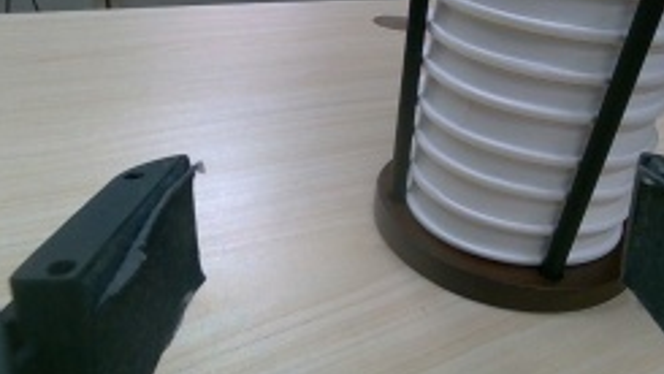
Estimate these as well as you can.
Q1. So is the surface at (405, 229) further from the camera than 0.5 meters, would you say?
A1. no

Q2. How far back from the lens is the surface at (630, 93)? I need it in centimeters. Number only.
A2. 16.0

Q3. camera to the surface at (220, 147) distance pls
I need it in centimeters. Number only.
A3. 28.0

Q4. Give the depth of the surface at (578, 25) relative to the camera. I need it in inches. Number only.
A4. 6.2

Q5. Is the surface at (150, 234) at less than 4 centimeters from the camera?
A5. no

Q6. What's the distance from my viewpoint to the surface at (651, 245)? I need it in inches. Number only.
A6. 3.6

